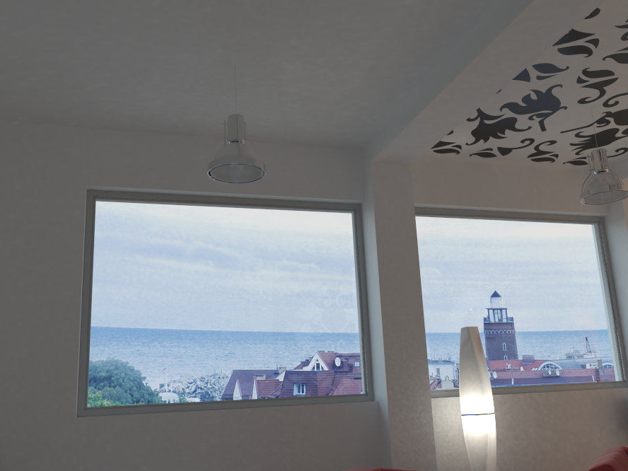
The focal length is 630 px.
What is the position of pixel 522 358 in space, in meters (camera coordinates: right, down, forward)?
(2.01, 1.19, 5.98)

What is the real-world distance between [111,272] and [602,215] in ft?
16.3

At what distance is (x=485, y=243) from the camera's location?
620 cm

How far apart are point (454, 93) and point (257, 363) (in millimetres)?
2670

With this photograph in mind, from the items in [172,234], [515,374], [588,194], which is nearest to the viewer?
[588,194]

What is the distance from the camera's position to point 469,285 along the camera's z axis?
6.02 m

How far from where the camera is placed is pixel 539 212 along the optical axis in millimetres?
6417

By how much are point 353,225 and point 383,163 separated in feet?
2.09

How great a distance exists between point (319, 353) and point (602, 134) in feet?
10.9

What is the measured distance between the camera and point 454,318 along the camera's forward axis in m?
5.88

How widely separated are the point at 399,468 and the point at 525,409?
145 centimetres

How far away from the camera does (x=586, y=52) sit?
437cm

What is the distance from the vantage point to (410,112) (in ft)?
16.1

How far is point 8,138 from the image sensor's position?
502cm

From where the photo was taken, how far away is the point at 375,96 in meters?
4.89

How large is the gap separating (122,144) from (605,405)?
506cm

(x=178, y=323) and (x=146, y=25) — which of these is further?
(x=178, y=323)

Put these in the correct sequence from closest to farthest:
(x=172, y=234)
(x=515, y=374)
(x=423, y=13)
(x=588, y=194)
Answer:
(x=423, y=13)
(x=588, y=194)
(x=172, y=234)
(x=515, y=374)

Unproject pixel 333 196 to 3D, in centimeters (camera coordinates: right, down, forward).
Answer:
(18, -35, 571)

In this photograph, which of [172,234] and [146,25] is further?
[172,234]

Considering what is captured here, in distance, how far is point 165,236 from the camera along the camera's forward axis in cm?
530

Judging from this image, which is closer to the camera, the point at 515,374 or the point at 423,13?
the point at 423,13

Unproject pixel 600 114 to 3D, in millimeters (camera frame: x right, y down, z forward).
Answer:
(2473, -1046, 5357)
